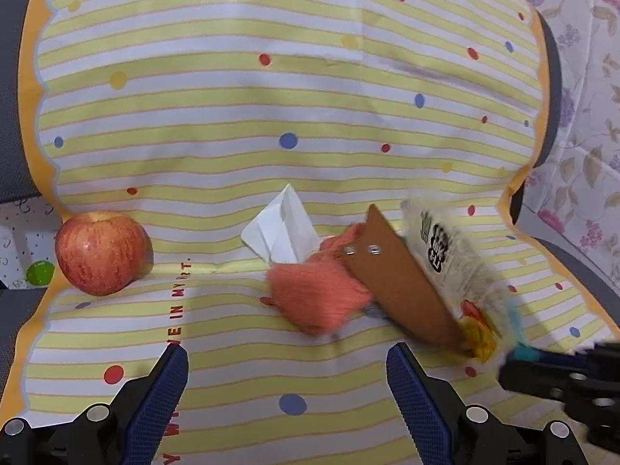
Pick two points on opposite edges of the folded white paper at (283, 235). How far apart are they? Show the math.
Real size ≈ 5.7 cm
Edge pixels: (261, 258), (306, 213)
Size in the image = √((306 − 261)² + (258 − 213)²) = 64 px
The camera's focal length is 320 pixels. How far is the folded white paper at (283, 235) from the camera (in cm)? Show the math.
Depth = focal length × real size / size in the image = 320 × 5.7 / 64 = 28.5 cm
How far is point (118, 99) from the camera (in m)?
0.191
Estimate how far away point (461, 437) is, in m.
0.064
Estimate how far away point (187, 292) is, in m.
0.241
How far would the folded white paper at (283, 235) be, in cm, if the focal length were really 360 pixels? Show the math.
Depth = focal length × real size / size in the image = 360 × 5.7 / 64 = 32.1 cm
